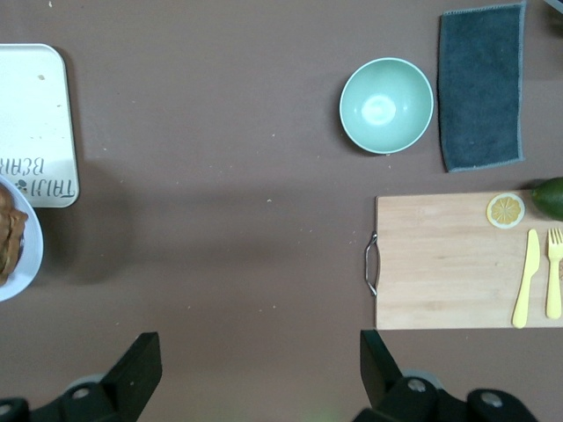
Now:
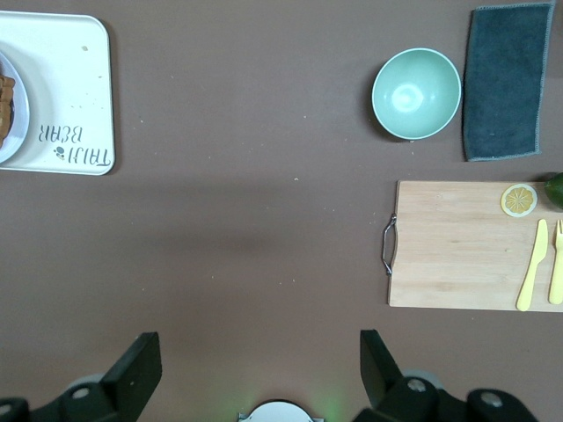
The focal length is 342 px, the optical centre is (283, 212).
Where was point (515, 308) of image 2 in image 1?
[511, 325]
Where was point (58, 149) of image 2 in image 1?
[20, 183]
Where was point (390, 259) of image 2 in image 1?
[374, 280]
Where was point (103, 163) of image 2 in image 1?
[67, 194]
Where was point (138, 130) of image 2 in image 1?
[102, 158]
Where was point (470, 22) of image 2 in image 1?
[438, 28]
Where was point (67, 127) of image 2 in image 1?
[28, 159]
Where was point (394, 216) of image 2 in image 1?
[375, 234]
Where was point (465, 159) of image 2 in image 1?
[446, 170]
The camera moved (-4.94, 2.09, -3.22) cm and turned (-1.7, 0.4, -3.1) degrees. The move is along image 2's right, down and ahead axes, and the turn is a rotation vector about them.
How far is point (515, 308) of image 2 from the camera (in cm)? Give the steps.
In image 1: (511, 325)
Lens distortion: small
With the camera's turn undone = (511, 325) rotated by (1.7, -0.4, 3.1) degrees = (499, 325)
Parallax in y = 325 - 308 = 17 px
Pixels from centre = 325 - 212 = 113 px
Depth = (focal length * move down - pixels from centre * move ahead) / parallax = (342 * 2.09 - 113 * (-3.22)) / 17 = (714.78 - (-363.86)) / 17 = 1078.64 / 17 = 63.4 cm
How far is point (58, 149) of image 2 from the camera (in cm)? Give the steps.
In image 1: (20, 183)
Lens distortion: small
With the camera's turn undone = (20, 183) rotated by (1.7, -0.4, 3.1) degrees = (17, 158)
Parallax in x = 17 - 58 = -41 px
Pixels from centre = 17 - 283 = -266 px
Depth = (focal length * move right - pixels from centre * move ahead) / parallax = (342 * (-4.94) - (-266) * (-3.22)) / (-41) = (-1689.48 - 856.52) / (-41) = -2546 / (-41) = 62.1 cm
